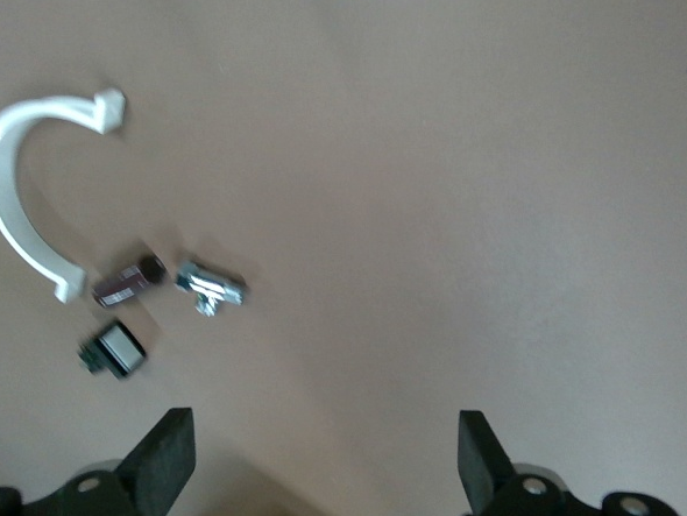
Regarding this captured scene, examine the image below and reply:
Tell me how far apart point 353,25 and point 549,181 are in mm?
179

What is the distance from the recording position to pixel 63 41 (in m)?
0.343

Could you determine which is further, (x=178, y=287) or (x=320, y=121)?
(x=178, y=287)

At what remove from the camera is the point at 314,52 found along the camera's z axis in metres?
0.319

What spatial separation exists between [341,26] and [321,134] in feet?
0.245

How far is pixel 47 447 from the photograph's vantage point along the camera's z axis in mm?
546

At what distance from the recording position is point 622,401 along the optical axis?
0.398 metres

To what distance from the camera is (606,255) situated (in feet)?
1.137

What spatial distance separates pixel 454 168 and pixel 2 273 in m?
0.438

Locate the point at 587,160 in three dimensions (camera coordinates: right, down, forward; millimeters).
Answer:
(176, -71, 321)

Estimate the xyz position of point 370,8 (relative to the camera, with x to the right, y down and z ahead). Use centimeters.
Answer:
(1.8, -16.7, 30.3)

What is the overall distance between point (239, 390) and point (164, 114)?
10.69 inches

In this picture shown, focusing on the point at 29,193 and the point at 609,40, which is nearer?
the point at 609,40

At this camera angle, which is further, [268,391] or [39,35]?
[268,391]

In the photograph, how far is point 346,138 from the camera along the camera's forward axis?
0.340 m

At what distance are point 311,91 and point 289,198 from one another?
8.5 cm

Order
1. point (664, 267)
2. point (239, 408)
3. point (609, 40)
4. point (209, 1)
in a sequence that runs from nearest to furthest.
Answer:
point (609, 40), point (209, 1), point (664, 267), point (239, 408)

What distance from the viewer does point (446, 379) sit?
0.417 metres

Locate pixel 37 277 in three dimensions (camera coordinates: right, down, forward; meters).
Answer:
(-0.296, 0.019, 0.441)

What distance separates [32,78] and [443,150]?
1.066 ft

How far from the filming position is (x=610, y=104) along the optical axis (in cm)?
30.4

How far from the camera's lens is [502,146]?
32.6 centimetres

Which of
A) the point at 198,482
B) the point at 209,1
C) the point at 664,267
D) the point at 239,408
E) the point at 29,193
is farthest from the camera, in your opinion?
the point at 198,482
